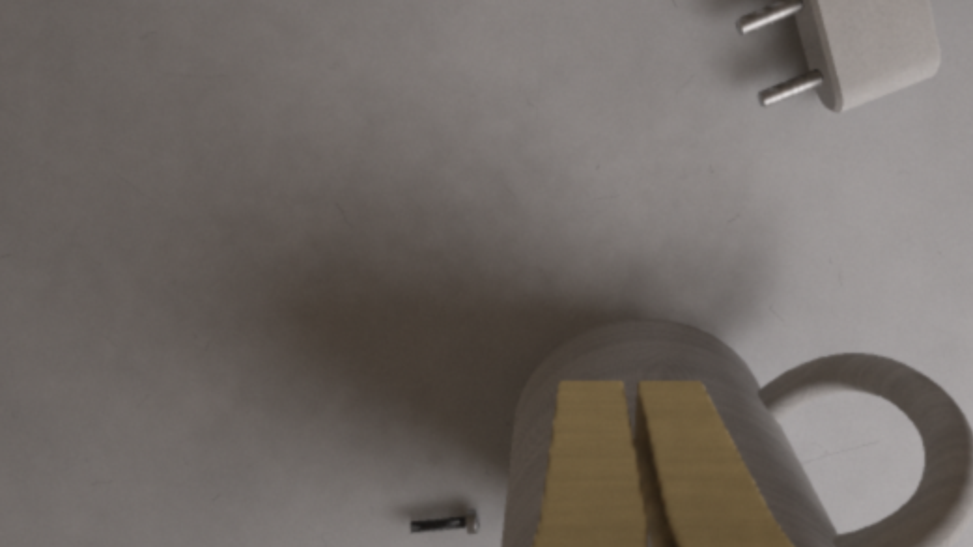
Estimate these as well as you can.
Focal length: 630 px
For the fingertips to be even with the bolt, the arm must advance nine centimetres.
The approach-axis offset between the TCP and the mug is five centimetres.
Projected onto the approach axis, the distance from the fingertips to the plug comes to nine centimetres.
